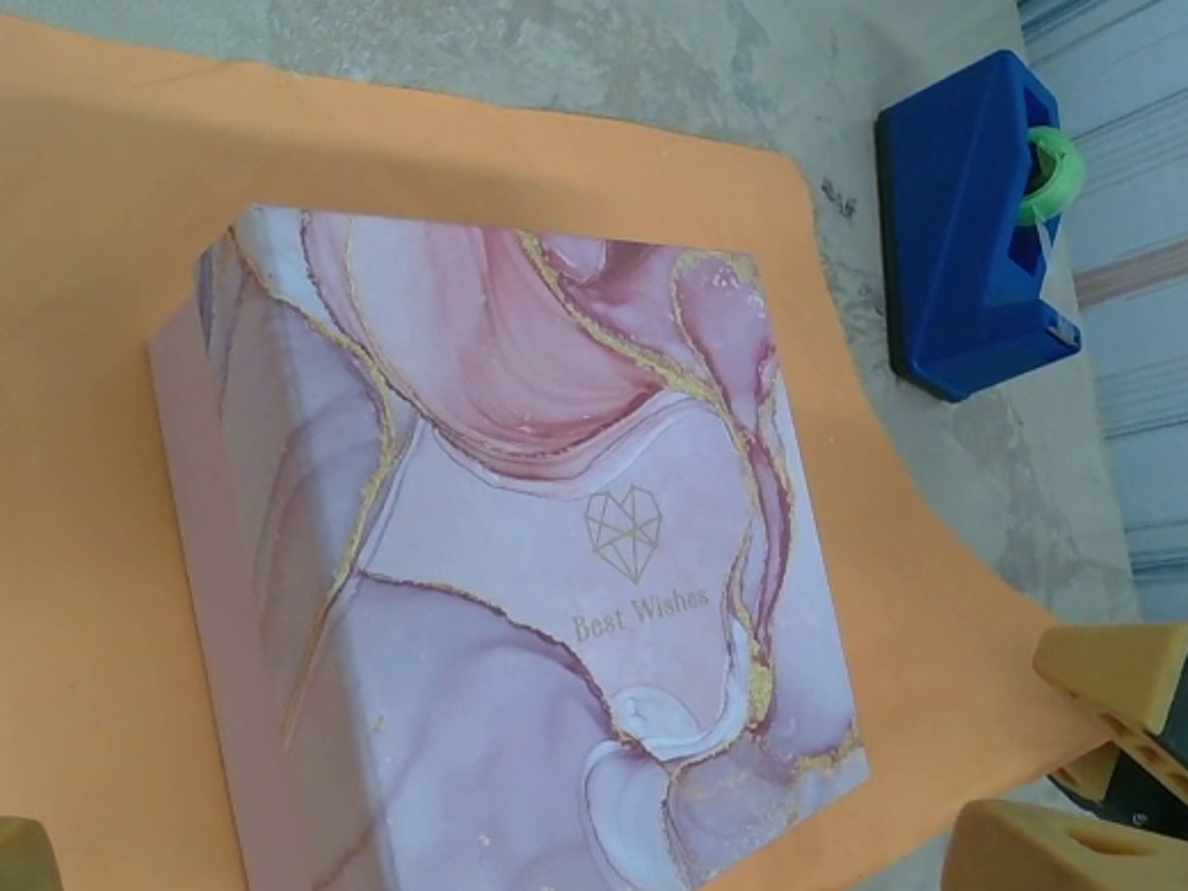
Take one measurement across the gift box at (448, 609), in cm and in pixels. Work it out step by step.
True span ≈ 15.9 cm
Edges: (207, 658), (816, 536)
Apparent span = √((816 − 207)² + (658 − 536)²) = 621 px
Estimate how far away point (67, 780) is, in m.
0.183
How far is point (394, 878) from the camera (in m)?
0.150
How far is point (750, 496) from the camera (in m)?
0.228
